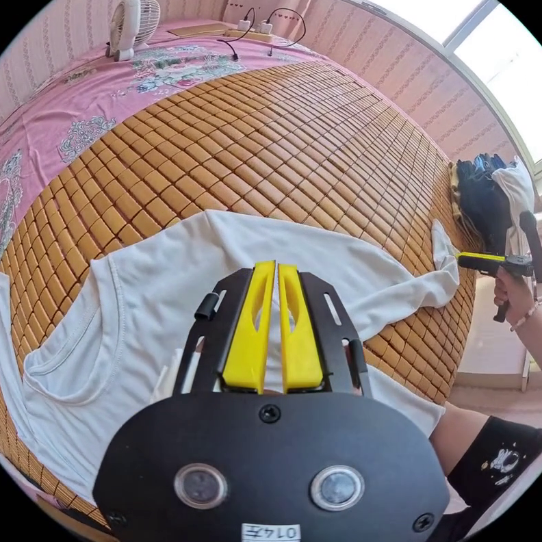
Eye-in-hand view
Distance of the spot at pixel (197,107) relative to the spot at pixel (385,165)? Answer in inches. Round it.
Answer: Around 16 inches.
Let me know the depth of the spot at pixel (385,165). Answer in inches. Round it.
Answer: Around 14 inches.
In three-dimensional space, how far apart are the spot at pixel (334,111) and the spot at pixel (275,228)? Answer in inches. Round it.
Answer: Around 15 inches.
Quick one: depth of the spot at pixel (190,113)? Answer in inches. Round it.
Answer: Around 10 inches.
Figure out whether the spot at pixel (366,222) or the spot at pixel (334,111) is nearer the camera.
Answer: The spot at pixel (366,222).
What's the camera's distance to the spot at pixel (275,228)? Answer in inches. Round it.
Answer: Around 9 inches.
